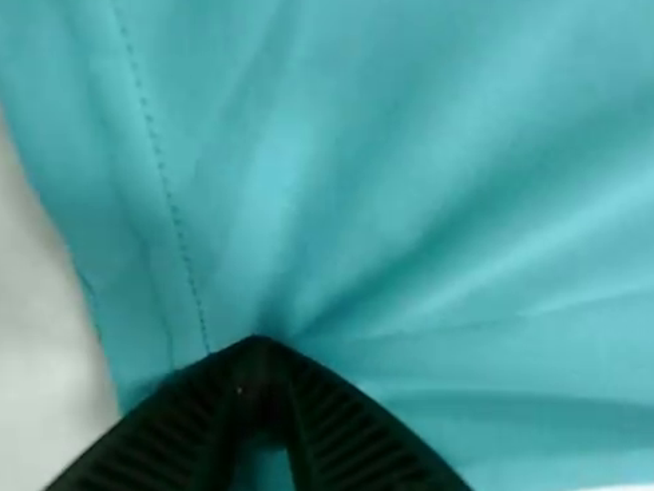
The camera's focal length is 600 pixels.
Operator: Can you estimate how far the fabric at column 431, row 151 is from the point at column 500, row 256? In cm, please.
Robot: It's about 2.6 cm.
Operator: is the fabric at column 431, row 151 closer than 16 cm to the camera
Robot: yes
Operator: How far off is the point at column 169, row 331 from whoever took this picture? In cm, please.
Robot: Maybe 11.5 cm.
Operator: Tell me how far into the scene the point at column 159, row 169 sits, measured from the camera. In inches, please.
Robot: 4.0 in.
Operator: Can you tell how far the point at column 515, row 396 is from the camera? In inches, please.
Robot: I'd say 5.4 in.
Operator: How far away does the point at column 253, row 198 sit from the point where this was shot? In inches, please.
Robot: The point at column 253, row 198 sits about 4.3 in away.
